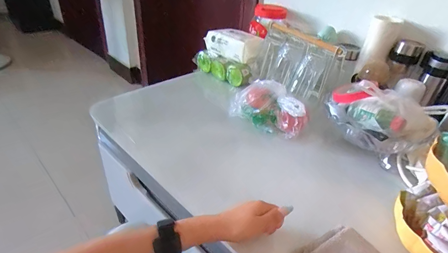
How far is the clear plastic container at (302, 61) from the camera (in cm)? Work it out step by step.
Opposite edges: (262, 48), (338, 78)
Physical span ~ 24.0 cm
Apparent span = sqrt((338 - 262)**2 + (78 - 48)**2) = 82 px
Focal length ~ 260 px
Depth = focal length * physical span / apparent span = 260 * 24.0 / 82 = 76.1 cm
